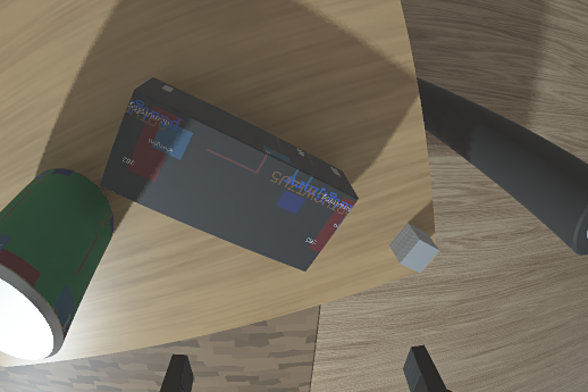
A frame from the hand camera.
Which horizontal and vertical shift centers the end effector on the can at 34,264?
left: 4.9 inches and up: 1.1 inches

In gripper-forward terms, how far away is the cube at 413,248 from the tips?
4.5 inches

Camera view: the cube at 413,248 left or right of the gripper?
right

would 0.67 inches of forward travel leave the gripper short of the can at 34,264
Return a boolean.
true

